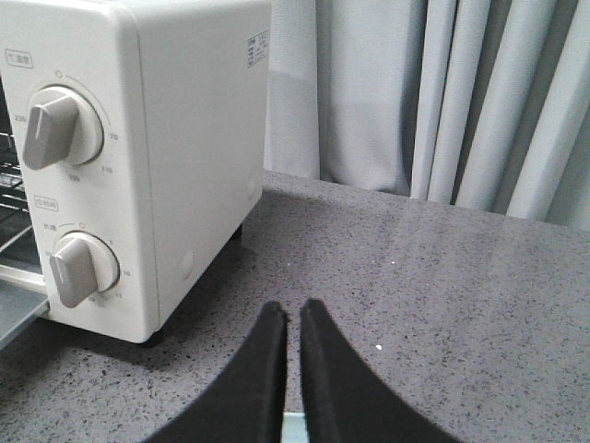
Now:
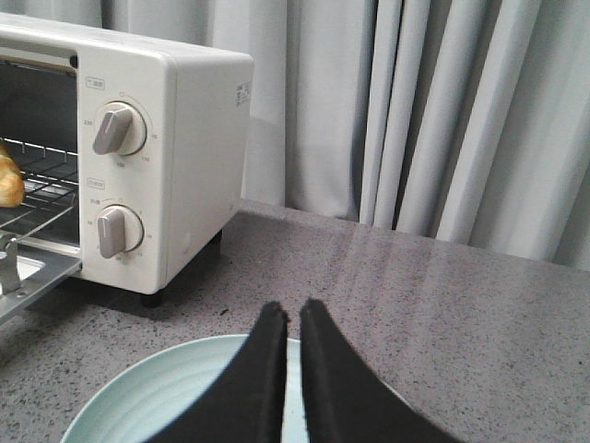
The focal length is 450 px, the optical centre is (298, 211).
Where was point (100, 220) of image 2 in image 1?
[53, 259]
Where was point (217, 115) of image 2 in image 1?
[218, 86]
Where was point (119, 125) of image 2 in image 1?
[57, 125]
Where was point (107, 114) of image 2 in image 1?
[34, 111]
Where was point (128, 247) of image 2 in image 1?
[102, 287]
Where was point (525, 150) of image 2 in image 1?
out of view
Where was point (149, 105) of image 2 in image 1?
[101, 90]
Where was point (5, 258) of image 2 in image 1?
out of view
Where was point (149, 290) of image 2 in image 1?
[137, 338]
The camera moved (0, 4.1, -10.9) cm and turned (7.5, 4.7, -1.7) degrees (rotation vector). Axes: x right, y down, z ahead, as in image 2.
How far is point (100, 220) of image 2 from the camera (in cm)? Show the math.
Same point in image 1: (53, 259)
Lens distortion: small
Without the rotation = (53, 259) rotated by (-7.5, -4.7, 1.7) degrees = (-6, 315)
Parallax in x = -6 - 100 = -106 px
Pixels from centre = -6 - 298 = -304 px
Depth = (focal length × move right - pixels from centre × move ahead) / parallax = (450 × 0 - (-304) × (-10.9)) / (-106) = (0 - 3313.6) / (-106) = -3313.6 / (-106) = 31.3 cm
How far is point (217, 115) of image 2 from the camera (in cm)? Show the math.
Same point in image 1: (218, 86)
Lens distortion: small
Without the rotation = (218, 86) rotated by (-7.5, -4.7, 1.7) degrees = (185, 143)
Parallax in x = 185 - 217 = -32 px
Pixels from centre = 185 - 298 = -113 px
Depth = (focal length × move right - pixels from centre × move ahead) / parallax = (450 × 0 - (-113) × (-10.9)) / (-32) = (0 - 1231.7) / (-32) = -1231.7 / (-32) = 38.5 cm
